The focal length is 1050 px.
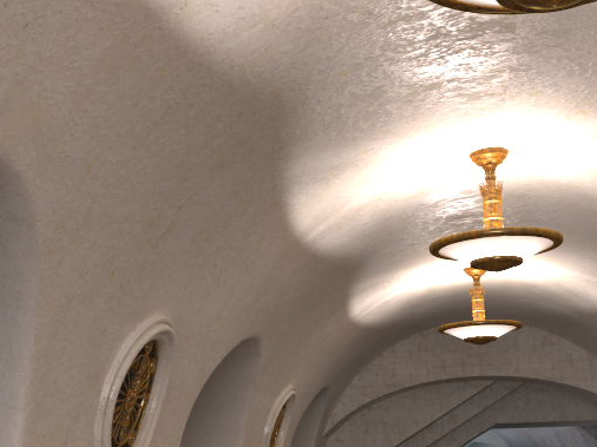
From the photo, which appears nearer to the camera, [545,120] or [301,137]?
[301,137]

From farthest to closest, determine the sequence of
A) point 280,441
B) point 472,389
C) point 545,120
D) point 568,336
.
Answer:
point 472,389
point 568,336
point 280,441
point 545,120

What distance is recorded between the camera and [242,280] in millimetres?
8429

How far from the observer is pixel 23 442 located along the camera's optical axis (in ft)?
17.8

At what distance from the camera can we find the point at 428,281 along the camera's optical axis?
44.4 feet

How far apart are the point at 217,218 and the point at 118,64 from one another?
8.15ft

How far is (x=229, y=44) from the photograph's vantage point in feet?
17.0

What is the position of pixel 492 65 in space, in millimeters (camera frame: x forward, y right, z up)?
(6717, 1193, 971)

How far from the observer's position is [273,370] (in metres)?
11.5

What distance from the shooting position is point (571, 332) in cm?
1652

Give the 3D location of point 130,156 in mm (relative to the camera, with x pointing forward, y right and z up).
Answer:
(5330, -858, 344)

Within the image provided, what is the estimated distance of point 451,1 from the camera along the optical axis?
157 inches

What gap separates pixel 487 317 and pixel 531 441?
23545mm

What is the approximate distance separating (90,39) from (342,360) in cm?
1152

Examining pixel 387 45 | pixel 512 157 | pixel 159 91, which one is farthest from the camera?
pixel 512 157

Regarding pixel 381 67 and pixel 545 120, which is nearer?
pixel 381 67

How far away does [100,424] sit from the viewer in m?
6.49

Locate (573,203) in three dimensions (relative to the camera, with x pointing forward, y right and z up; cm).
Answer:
(983, 250, 17)

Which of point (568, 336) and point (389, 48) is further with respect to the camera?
point (568, 336)

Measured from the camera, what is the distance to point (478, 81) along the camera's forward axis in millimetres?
6965

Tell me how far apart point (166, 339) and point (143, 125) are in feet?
8.01

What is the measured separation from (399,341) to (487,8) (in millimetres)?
13954

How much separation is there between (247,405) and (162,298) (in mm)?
4322
